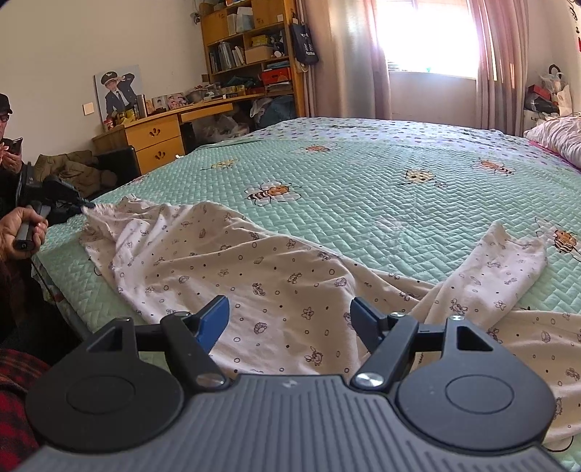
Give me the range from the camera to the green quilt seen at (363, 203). about 18.2 inches
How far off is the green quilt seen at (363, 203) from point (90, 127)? about 80.2 inches
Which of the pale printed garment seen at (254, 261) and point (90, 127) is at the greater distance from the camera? point (90, 127)
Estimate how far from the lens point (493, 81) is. about 60.6 inches
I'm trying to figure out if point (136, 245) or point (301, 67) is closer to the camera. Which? point (136, 245)
